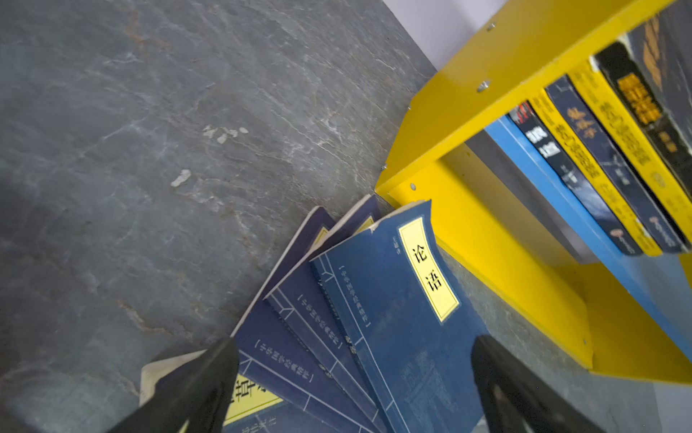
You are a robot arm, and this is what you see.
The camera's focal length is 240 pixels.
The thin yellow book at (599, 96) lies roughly 0.216m from the fingertips.
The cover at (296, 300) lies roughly 0.091m from the fingertips.
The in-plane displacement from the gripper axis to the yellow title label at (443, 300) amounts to 0.093m right and 0.088m down.
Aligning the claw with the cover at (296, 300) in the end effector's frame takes 0.037m left and 0.043m down.
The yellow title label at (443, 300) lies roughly 0.171m from the fingertips.
